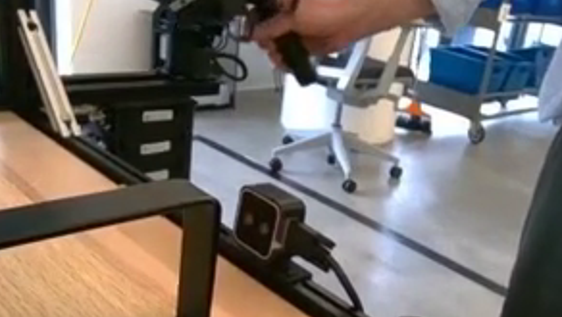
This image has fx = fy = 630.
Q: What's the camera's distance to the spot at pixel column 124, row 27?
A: 3.36 meters
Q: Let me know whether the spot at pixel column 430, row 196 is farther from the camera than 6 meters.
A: No
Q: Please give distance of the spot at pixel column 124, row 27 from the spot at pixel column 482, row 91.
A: 1.89 meters
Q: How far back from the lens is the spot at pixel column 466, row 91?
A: 3.33 meters
